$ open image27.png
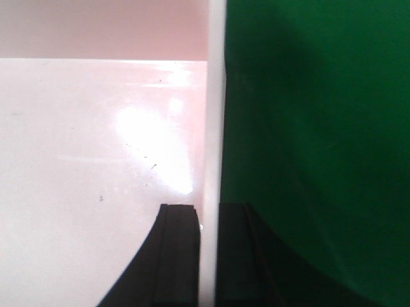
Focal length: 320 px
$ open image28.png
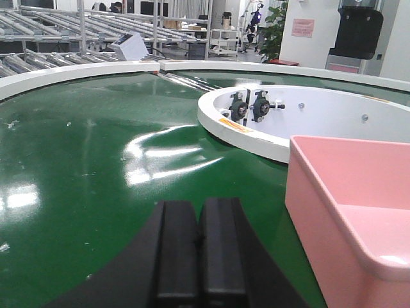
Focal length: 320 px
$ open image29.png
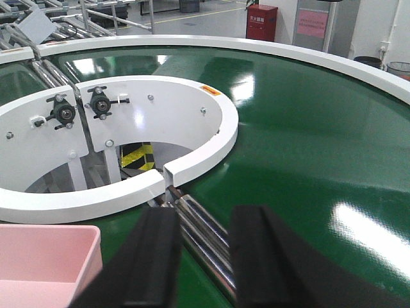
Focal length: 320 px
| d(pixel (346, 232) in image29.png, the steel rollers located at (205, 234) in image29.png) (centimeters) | 23 |
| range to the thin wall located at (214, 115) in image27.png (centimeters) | 10 |
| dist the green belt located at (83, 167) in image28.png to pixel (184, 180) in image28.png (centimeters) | 17 |
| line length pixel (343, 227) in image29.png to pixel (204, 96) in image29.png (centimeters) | 53 |
